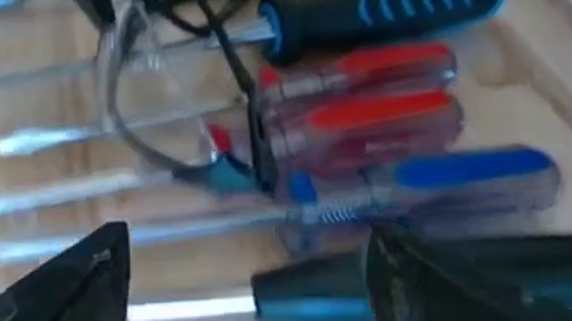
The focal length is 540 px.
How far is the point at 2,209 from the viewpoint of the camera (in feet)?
0.600

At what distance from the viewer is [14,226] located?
0.592 feet

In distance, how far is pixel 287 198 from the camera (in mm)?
186

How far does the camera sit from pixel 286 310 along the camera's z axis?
171 mm

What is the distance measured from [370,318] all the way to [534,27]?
207 mm

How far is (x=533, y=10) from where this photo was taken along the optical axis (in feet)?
1.036

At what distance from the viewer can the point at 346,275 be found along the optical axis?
0.574ft

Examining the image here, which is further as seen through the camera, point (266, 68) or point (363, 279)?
point (266, 68)

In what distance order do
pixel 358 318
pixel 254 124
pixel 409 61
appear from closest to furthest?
pixel 358 318
pixel 254 124
pixel 409 61

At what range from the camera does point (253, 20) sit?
244 millimetres

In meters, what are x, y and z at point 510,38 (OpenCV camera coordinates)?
(0.113, -0.063, 0.298)

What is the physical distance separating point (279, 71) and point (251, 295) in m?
0.102

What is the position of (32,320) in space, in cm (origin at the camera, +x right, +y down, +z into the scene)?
(-3.1, 1.9, 6.0)

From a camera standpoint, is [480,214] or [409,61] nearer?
[480,214]

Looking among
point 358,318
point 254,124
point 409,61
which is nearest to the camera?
point 358,318

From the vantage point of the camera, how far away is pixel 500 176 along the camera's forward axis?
7.95 inches

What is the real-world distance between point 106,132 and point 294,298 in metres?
0.102

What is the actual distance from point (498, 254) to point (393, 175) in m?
0.041

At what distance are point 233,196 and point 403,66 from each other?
93mm

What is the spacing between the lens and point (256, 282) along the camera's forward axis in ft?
0.576

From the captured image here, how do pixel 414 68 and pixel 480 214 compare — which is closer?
pixel 480 214

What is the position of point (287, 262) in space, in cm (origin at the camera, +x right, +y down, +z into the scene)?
(0.0, 3.7, 19.6)

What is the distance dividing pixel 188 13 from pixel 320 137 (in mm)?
93
